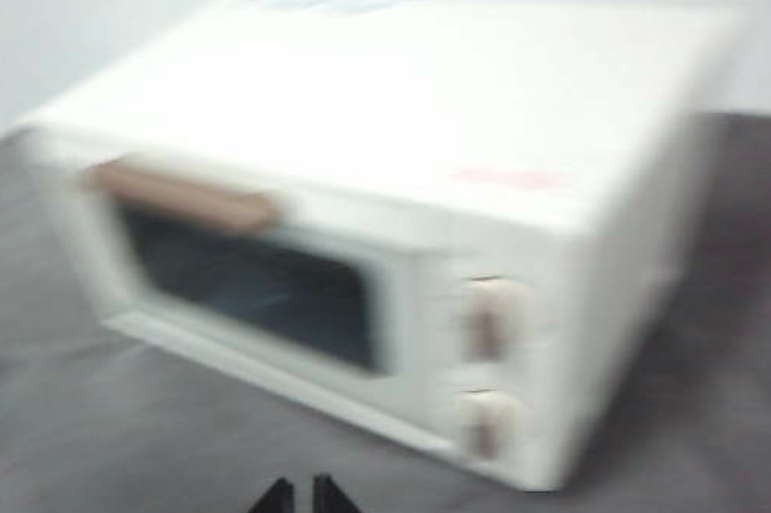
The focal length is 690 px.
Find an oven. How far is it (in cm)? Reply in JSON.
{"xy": [396, 226], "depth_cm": 31.2}
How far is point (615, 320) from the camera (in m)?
0.39
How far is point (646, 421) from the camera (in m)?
0.43
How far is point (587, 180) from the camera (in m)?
0.28
